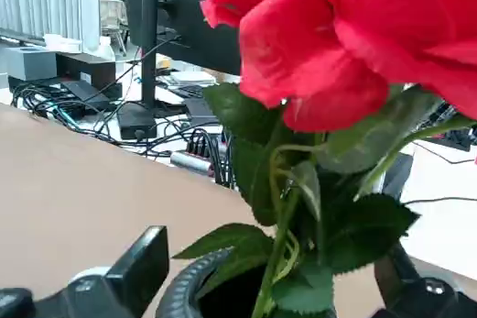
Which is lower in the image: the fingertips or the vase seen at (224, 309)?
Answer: the vase seen at (224, 309)
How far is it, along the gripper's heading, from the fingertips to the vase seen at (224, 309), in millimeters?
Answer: 20mm
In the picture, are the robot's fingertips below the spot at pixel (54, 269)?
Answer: no
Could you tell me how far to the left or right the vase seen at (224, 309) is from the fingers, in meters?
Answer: 0.027m left
